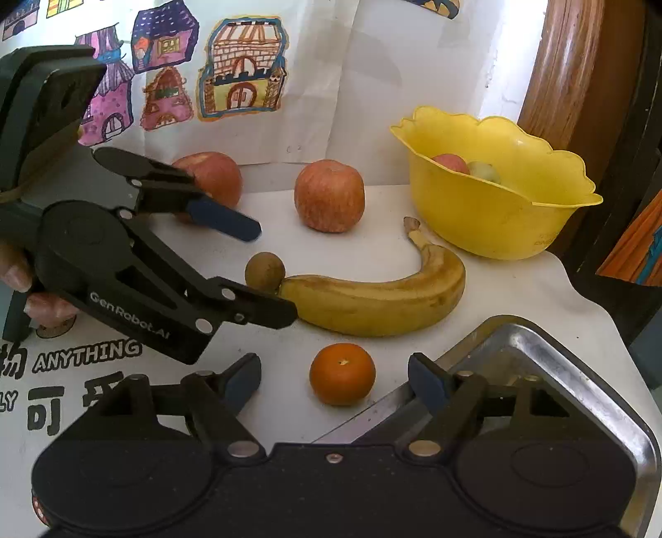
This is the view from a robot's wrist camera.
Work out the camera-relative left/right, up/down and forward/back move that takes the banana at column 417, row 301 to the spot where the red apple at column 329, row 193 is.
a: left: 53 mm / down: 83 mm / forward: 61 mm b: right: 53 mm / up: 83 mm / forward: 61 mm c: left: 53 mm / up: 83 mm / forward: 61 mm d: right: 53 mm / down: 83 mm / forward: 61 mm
c: left: 53 mm / up: 83 mm / forward: 61 mm

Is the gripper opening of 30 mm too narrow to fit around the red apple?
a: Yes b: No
a: Yes

